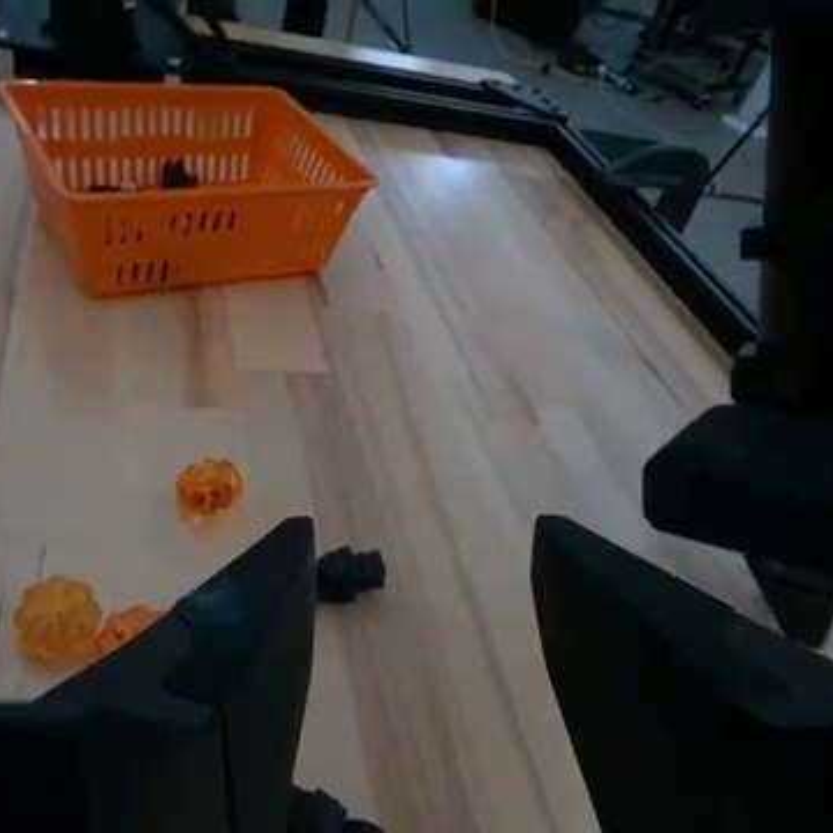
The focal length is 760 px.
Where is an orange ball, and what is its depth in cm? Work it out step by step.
Location: (56, 616)
Edge pixels: (57, 577), (57, 665)
Size in the image = 665 - 577 = 88 px
Actual size ~ 2.4 cm
Depth = focal length * actual size / size in the image = 760 * 2.4 / 88 = 20.7 cm
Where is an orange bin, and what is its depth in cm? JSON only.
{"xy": [246, 227], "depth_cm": 34.9}
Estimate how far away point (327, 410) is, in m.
0.32
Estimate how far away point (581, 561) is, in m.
0.09
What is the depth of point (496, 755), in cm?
22.2
